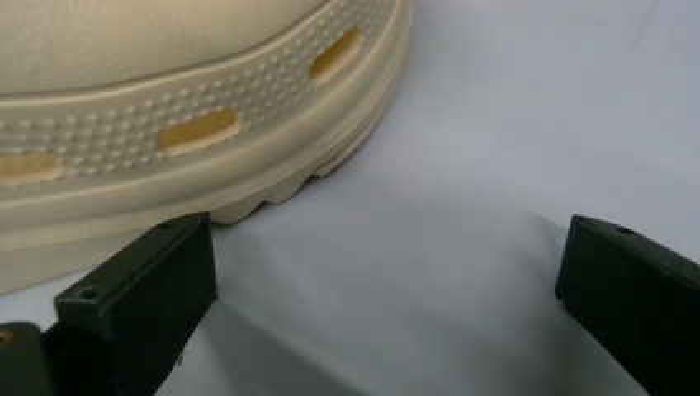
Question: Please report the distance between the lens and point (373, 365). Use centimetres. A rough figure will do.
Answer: 9 cm

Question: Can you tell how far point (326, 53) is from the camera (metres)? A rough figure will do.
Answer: 0.09 m

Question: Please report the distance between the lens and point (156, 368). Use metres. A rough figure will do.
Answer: 0.06 m

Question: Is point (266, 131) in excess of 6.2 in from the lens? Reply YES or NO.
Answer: NO

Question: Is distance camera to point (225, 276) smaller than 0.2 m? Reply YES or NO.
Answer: YES

